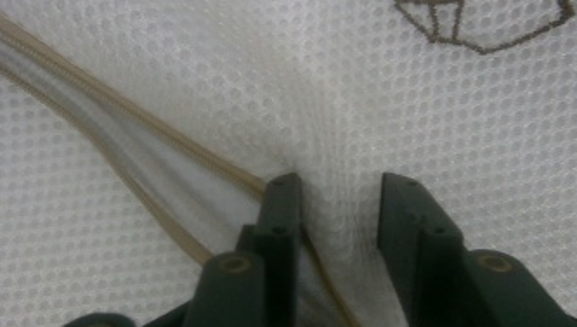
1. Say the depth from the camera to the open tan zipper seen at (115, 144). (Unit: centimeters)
About 9.6 cm.
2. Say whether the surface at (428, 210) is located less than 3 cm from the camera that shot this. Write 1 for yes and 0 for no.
0
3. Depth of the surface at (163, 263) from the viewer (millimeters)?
About 96 mm.
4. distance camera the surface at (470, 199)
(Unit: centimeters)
About 8.9 cm.
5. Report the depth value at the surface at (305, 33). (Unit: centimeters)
About 9.1 cm.
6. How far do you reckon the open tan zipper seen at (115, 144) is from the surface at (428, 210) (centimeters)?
About 7.6 cm.
